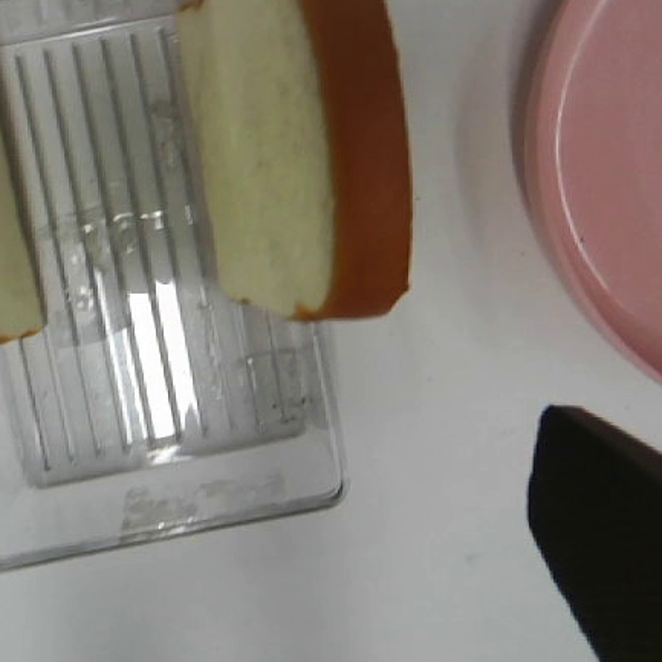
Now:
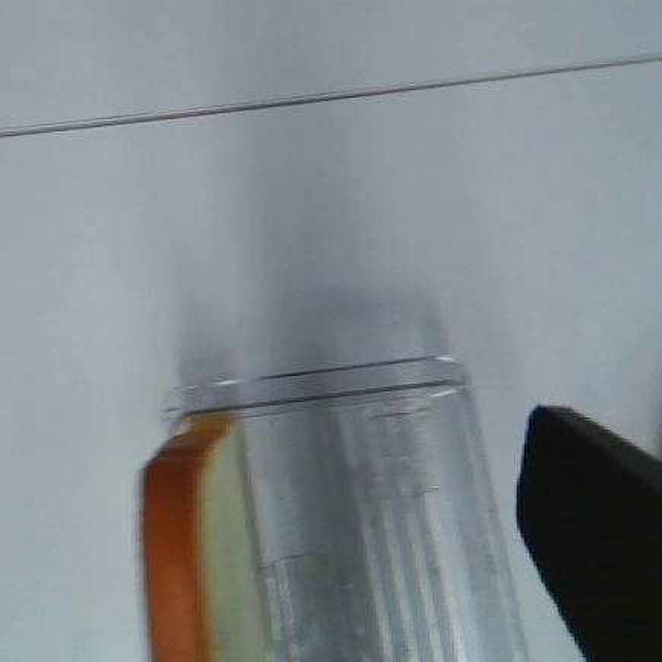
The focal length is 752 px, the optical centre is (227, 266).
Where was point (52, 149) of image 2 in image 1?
out of view
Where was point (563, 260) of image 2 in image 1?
out of view
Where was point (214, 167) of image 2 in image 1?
out of view
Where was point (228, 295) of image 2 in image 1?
out of view
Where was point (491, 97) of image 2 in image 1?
out of view
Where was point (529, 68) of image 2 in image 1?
out of view
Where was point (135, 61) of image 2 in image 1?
out of view
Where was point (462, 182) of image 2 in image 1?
out of view
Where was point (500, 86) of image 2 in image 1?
out of view
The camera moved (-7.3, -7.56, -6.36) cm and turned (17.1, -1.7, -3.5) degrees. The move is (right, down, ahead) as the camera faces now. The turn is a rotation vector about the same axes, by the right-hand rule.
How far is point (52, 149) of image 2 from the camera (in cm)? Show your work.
In image 1: out of view, so can't triangulate
Depth ≈ 40.7 cm
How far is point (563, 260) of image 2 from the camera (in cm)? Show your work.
In image 1: out of view, so can't triangulate
Depth ≈ 38.6 cm
